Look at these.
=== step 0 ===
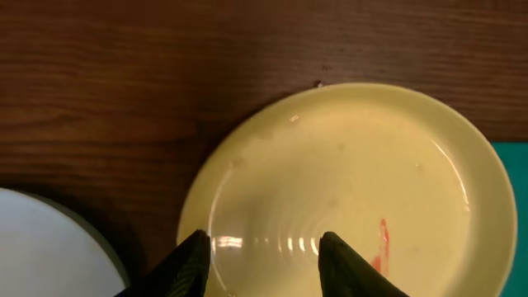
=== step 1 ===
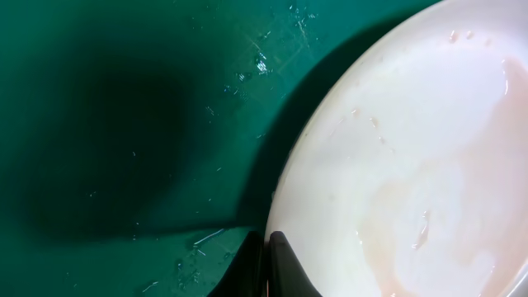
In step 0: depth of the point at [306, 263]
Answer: It's about 172 millimetres away.
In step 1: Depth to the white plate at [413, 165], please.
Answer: Around 116 millimetres.
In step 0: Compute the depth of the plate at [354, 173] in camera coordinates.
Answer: Around 168 millimetres.
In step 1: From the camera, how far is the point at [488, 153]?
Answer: I'd estimate 126 millimetres.
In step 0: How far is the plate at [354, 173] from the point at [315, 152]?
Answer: Best guess: 29 millimetres.
